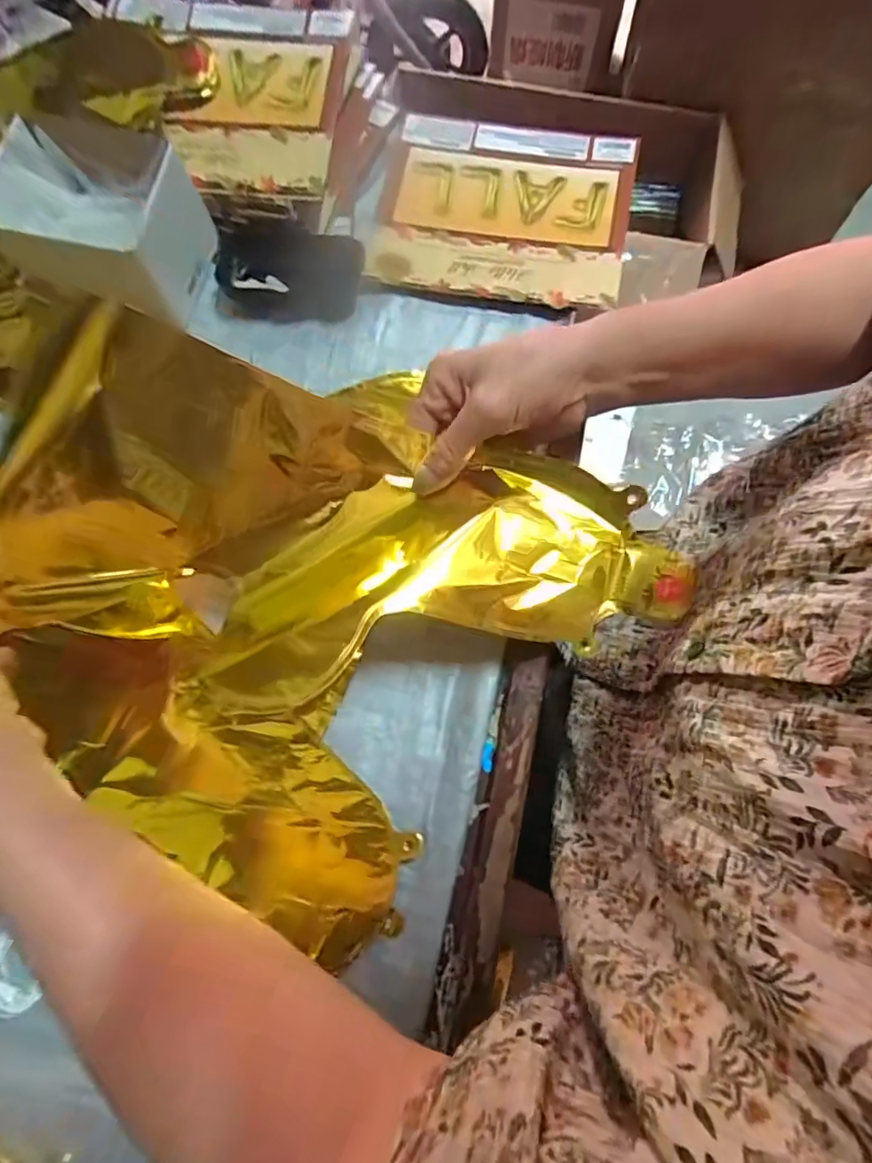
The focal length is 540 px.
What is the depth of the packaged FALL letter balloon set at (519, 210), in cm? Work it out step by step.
Edge pixels: (380, 198), (627, 231)
Real span: about 19.6 cm
Span in pixels = sqrt((627 - 380)^2 + (231 - 198)^2) = 249 px
Depth = focal length * real span / span in pixels = 540 * 19.6 / 249 = 42.5 cm
